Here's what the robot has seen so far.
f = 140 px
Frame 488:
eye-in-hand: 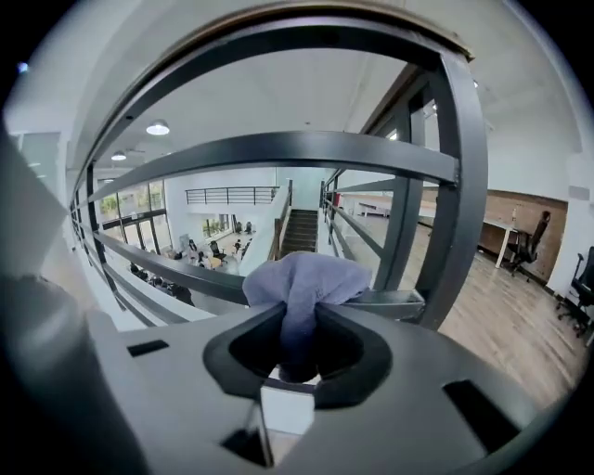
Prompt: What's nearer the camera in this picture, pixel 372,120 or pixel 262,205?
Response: pixel 372,120

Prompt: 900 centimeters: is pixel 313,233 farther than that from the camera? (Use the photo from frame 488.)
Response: no

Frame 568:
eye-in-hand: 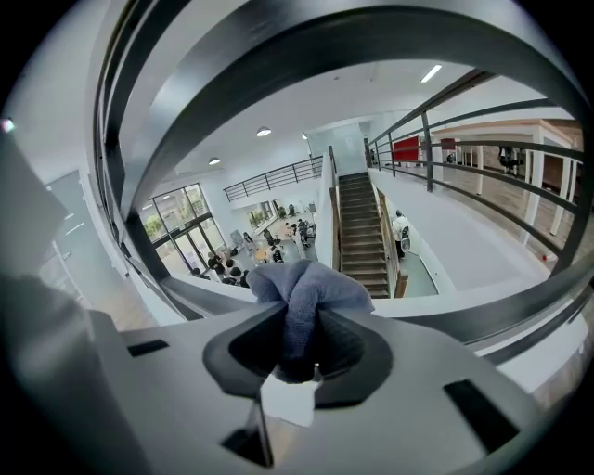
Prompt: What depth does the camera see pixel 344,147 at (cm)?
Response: 612 centimeters

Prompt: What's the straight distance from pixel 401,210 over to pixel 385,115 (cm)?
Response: 516 centimeters

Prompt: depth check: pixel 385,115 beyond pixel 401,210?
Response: yes

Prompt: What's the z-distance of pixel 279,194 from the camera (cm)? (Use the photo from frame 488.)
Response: 472 centimeters

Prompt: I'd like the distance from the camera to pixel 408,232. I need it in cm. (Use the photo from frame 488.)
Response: 25 centimeters

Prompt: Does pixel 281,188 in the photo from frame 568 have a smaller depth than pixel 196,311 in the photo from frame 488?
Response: no

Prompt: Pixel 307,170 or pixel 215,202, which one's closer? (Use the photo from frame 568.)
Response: pixel 307,170

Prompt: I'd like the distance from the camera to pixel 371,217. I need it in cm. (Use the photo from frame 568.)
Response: 406 centimeters

